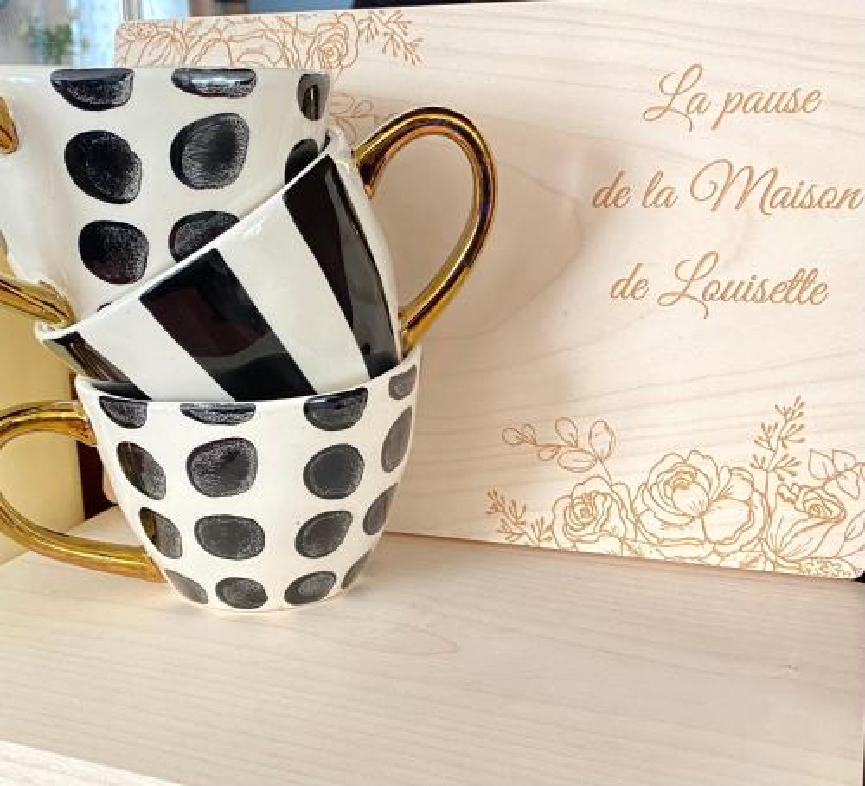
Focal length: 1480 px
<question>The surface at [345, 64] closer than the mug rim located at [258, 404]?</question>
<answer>No.</answer>
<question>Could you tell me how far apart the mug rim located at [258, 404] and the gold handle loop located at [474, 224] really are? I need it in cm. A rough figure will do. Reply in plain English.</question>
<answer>Straight line: 9 cm.</answer>
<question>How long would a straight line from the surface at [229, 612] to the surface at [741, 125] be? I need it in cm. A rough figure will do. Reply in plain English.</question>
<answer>roughly 21 cm</answer>
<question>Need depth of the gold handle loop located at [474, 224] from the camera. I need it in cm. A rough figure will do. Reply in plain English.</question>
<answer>44 cm.</answer>
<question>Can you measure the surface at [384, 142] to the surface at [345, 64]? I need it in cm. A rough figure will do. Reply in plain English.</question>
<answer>Just about 7 cm.</answer>
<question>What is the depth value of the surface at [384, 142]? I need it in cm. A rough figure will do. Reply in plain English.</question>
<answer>Close to 42 cm.</answer>
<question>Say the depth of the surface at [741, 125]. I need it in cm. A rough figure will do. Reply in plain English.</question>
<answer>It's roughly 45 cm from the lens.</answer>
